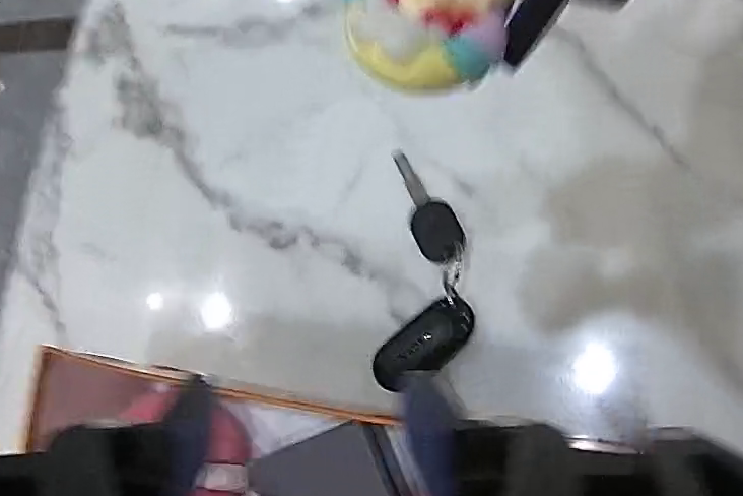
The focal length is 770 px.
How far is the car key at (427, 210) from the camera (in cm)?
45.3
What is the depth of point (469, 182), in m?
0.429
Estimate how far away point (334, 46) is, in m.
0.480
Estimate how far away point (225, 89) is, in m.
0.497
